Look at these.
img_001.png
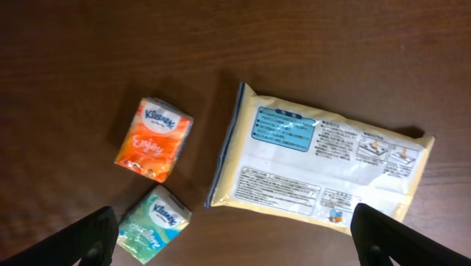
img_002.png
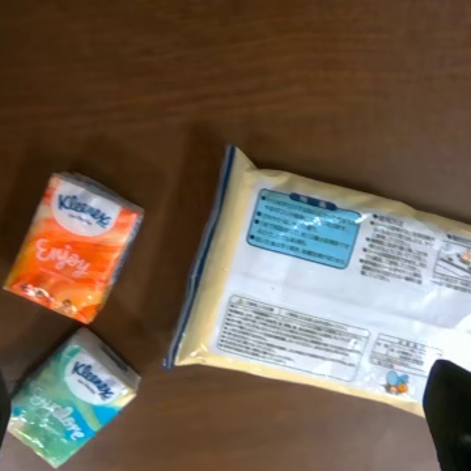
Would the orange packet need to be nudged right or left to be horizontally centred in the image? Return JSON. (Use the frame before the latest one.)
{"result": "right"}

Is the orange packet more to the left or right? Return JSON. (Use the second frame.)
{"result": "left"}

